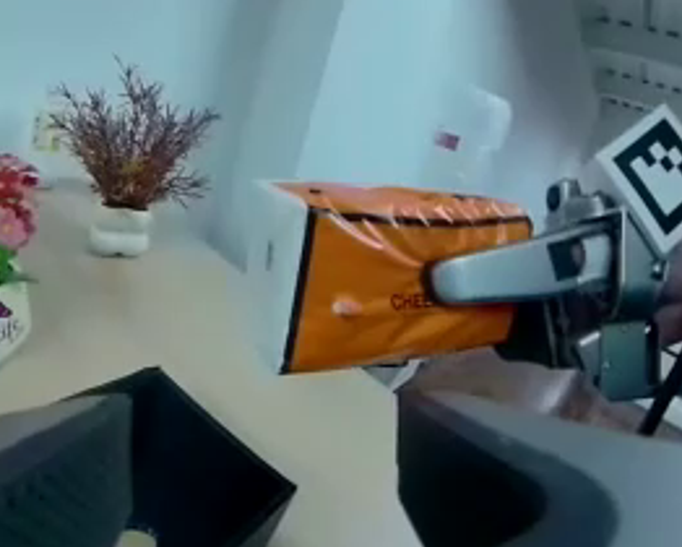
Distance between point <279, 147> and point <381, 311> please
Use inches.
37.3
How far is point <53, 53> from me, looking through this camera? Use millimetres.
628
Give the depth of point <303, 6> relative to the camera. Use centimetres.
93.5
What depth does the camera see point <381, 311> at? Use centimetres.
19.2
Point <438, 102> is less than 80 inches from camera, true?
Yes.
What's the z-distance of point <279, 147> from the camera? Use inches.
41.1
